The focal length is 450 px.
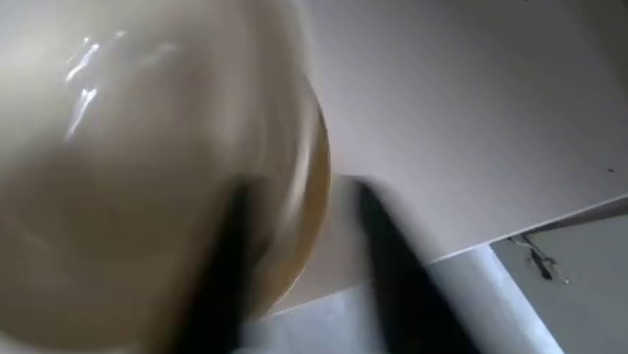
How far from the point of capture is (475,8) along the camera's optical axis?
0.696ft

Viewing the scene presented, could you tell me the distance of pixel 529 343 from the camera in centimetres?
53.9

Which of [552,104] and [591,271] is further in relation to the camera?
[591,271]

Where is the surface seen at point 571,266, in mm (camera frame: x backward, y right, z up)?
(-324, 178, -62)

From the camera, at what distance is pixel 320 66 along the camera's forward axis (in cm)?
22.0

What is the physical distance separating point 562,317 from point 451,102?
0.287 meters

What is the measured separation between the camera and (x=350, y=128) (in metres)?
0.215

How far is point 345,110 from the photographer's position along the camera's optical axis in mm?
217

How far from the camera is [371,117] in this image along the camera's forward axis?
0.214 metres

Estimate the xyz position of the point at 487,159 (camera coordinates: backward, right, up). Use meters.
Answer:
(-0.201, 0.074, 0.007)

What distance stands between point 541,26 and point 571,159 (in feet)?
0.195

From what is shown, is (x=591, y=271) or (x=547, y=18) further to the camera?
(x=591, y=271)

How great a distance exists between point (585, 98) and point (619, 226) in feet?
0.283

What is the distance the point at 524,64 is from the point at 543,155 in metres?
0.041

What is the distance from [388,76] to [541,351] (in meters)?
0.465

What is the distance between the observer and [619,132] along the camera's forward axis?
0.193 m

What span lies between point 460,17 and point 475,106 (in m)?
0.043

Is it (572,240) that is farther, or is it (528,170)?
(572,240)

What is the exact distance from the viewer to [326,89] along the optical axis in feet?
0.719

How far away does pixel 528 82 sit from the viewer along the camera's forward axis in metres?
0.203

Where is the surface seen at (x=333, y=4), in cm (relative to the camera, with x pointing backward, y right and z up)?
(-22.4, 0.9, 8.4)
